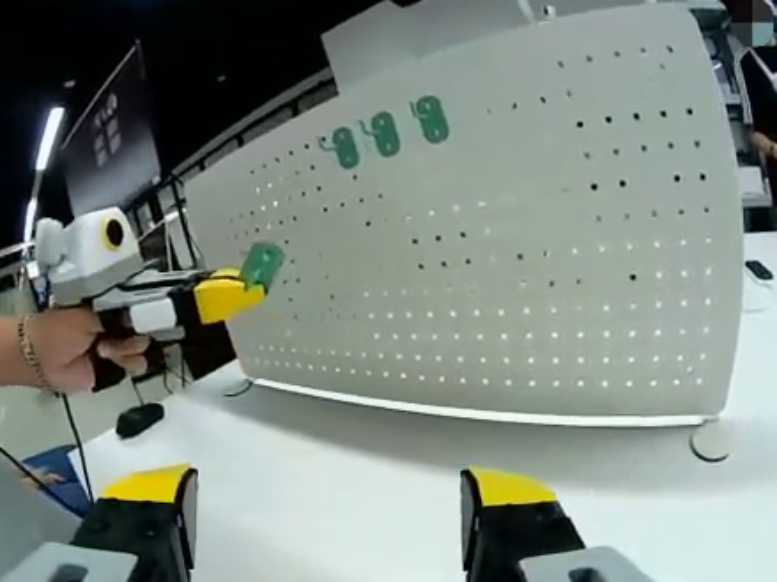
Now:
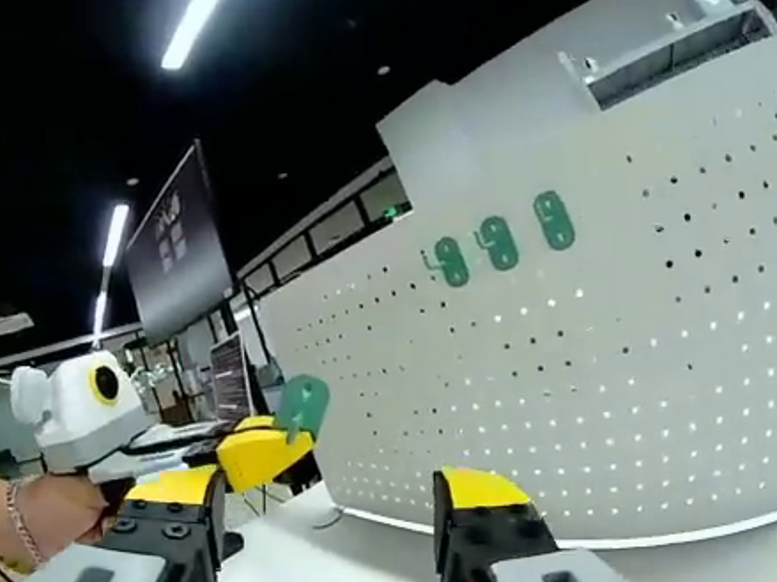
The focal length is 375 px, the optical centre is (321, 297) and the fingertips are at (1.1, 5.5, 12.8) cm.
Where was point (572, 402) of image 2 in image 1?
[469, 295]
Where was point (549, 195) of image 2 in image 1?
[431, 98]
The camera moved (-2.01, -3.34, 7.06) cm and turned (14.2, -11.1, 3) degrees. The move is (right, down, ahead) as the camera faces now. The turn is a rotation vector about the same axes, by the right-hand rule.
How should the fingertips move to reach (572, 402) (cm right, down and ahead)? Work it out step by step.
In image 1: (469, 295)
Lens distortion: too large to triangulate
Estimated depth ~ 25.1 cm
Right of the camera ~ 20.7 cm
Down from the camera ~ 8.7 cm
From the fingertips = (right, down, depth) - fingertips = (20.7, 8.7, 25.1) - (1.1, 5.5, 12.8) = (19.6, 3.2, 12.3) cm
Between the fingers? no
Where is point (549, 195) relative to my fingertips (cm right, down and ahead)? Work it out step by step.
In image 1: (431, 98)
Lens distortion: too large to triangulate
Estimated depth ~ 23.9 cm
Right of the camera ~ 17.3 cm
Down from the camera ~ -7.7 cm
From the fingertips = (right, down, depth) - fingertips = (17.3, -7.7, 23.9) - (1.1, 5.5, 12.8) = (16.2, -13.2, 11.1) cm
Between the fingers? no
